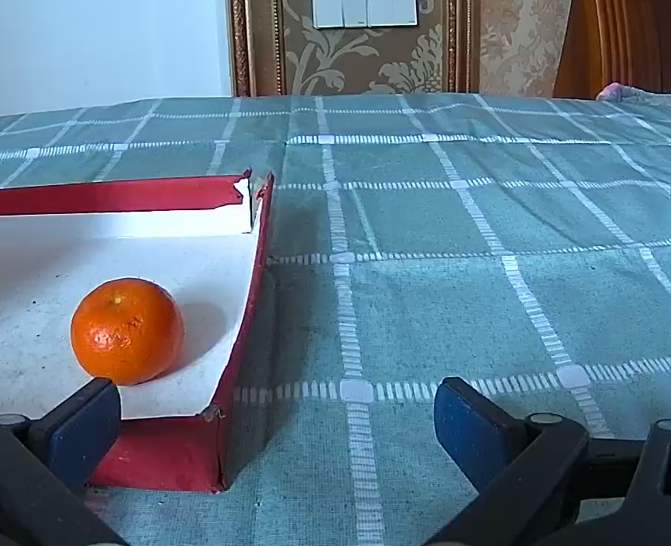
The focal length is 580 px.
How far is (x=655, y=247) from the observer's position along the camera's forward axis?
1.061 ft

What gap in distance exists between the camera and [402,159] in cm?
44.8

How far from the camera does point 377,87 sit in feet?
2.983

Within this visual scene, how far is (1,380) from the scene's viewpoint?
0.215 m

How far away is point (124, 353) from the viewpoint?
20.4 centimetres

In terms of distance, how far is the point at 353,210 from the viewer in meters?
0.366

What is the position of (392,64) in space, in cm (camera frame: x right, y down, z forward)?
(9.6, -33.3, 89.7)

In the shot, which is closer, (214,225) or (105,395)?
(105,395)

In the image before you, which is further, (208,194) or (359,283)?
(208,194)

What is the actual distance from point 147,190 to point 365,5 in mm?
654

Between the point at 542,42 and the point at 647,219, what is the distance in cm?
80.5

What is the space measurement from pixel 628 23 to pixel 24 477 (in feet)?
3.755

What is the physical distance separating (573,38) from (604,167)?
674 millimetres

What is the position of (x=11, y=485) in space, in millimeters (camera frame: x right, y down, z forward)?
(-43, 30, 67)

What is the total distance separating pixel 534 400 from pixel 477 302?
0.071m

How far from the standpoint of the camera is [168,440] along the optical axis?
0.160 meters

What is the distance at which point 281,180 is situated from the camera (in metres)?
0.412

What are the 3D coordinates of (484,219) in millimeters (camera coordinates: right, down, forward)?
(93, -32, 355)

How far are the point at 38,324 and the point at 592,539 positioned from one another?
0.840ft

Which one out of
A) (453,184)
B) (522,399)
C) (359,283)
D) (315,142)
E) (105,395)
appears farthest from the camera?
(315,142)

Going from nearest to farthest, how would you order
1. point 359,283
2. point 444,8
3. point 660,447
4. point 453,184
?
point 660,447 → point 359,283 → point 453,184 → point 444,8

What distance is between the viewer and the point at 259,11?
0.785 metres

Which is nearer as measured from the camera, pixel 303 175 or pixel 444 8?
pixel 303 175
